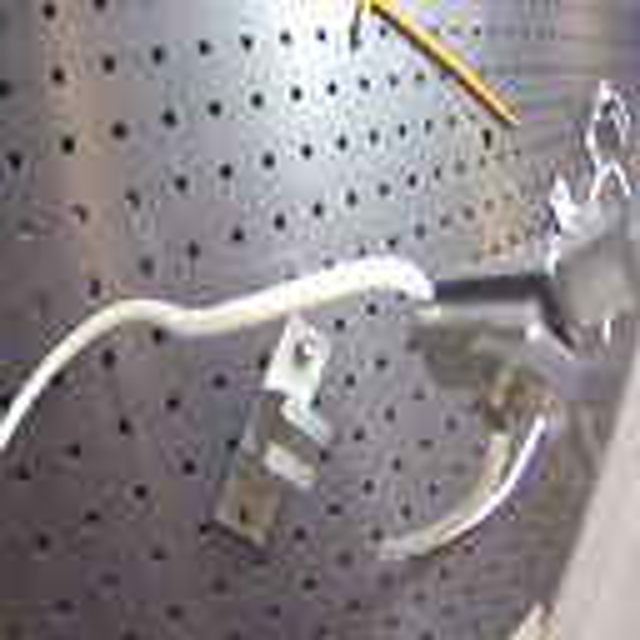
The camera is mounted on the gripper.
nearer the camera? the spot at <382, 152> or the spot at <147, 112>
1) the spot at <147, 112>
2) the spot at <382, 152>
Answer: 1)
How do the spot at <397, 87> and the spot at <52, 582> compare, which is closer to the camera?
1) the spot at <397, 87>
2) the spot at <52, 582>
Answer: 2)
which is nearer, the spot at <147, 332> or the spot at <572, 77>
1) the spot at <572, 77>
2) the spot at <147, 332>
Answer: 2)
